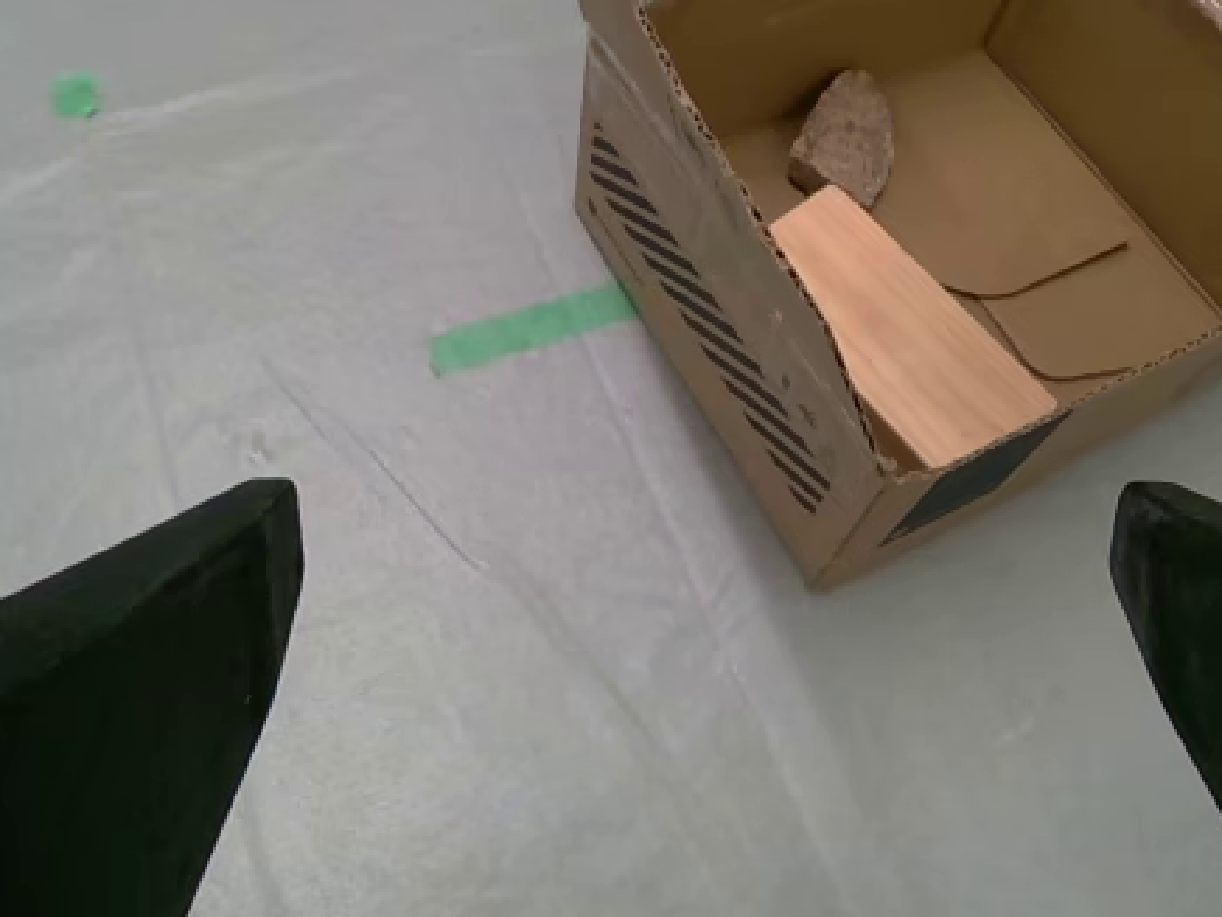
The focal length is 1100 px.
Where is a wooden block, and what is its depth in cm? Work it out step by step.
Location: (845, 141)
Opposite edges: (806, 124), (893, 146)
Apparent size = sqrt((893 - 806)^2 + (146 - 124)^2) = 90 px
True size ≈ 4.0 cm
Depth = focal length * true size / apparent size = 1100 * 4.0 / 90 = 48.9 cm
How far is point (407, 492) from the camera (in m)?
0.41
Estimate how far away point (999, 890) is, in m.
0.36
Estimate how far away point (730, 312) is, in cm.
35.3
